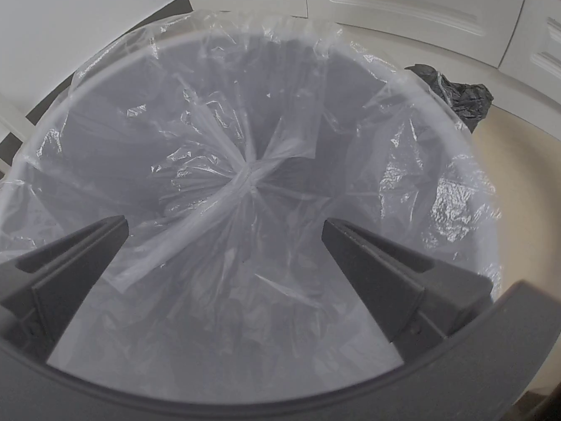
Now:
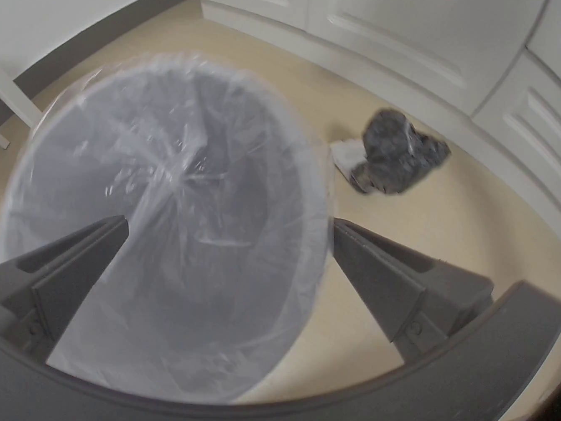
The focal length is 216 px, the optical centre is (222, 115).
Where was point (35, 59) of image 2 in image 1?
[45, 94]
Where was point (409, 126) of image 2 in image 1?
[441, 78]
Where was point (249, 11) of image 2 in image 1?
[248, 12]
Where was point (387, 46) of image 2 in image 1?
[395, 11]
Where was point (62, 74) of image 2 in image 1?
hidden
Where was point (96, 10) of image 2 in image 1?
[98, 38]
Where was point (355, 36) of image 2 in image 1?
[360, 9]
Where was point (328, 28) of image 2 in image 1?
[331, 8]
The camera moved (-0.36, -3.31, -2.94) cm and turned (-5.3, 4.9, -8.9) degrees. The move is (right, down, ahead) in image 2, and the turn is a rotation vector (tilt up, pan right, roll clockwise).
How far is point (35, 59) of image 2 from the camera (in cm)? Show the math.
Same point in image 1: (45, 94)
Lens distortion: too large to triangulate
Depth by eye ~ 54.8 cm
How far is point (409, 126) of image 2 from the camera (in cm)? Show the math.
Same point in image 1: (441, 78)
Lens distortion: too large to triangulate
Depth by eye ~ 20.7 cm
